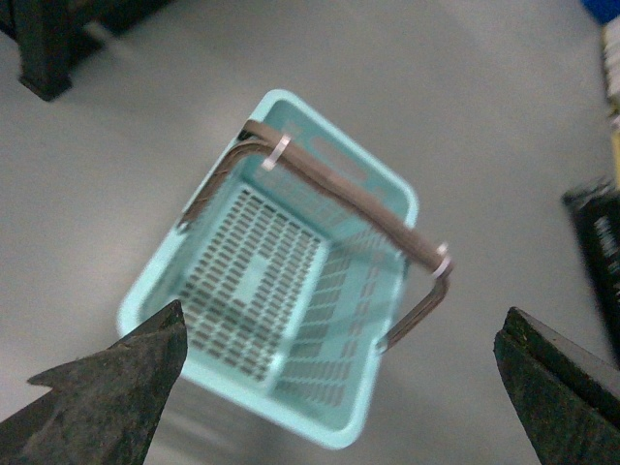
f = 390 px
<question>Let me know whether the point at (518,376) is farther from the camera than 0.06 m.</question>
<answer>yes</answer>
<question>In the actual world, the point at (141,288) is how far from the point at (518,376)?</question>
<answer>around 0.338 m</answer>
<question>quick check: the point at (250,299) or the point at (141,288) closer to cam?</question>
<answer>the point at (141,288)</answer>
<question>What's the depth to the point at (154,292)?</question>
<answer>around 0.389 m</answer>
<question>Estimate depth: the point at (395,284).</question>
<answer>around 0.498 m</answer>
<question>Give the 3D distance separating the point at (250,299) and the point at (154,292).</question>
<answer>around 0.230 m</answer>
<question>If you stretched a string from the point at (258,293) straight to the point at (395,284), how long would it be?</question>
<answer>around 0.227 m</answer>
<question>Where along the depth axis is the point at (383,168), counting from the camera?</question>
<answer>around 0.573 m</answer>
